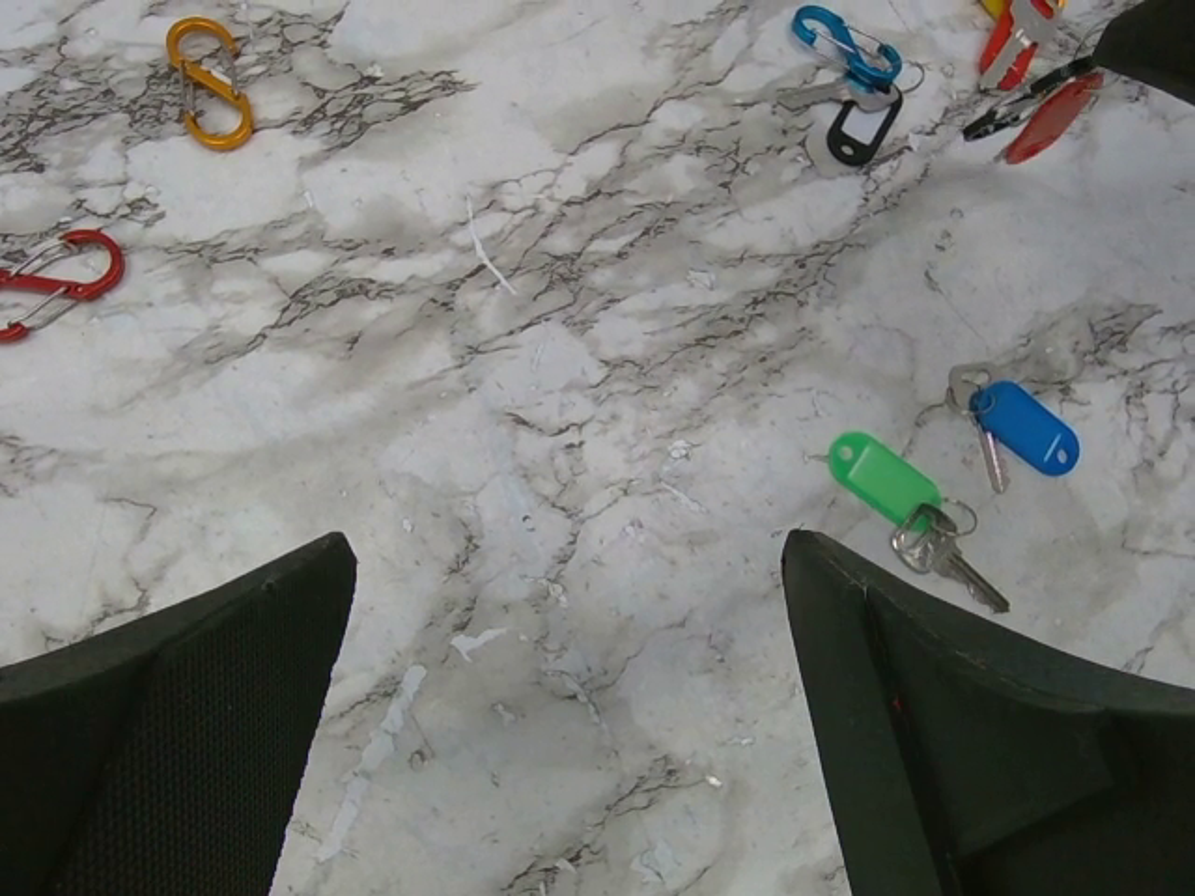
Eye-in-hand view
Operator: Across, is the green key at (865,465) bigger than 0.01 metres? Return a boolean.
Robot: True
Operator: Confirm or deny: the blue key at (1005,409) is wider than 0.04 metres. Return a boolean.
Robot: False
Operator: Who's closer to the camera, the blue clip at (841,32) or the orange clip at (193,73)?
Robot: The orange clip.
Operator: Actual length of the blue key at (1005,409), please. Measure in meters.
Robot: 0.049 metres.
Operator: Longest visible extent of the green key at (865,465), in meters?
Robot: 0.039 metres.
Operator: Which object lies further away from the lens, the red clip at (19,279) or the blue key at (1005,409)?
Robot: The blue key.
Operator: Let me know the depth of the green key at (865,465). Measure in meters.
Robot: 0.275 metres.
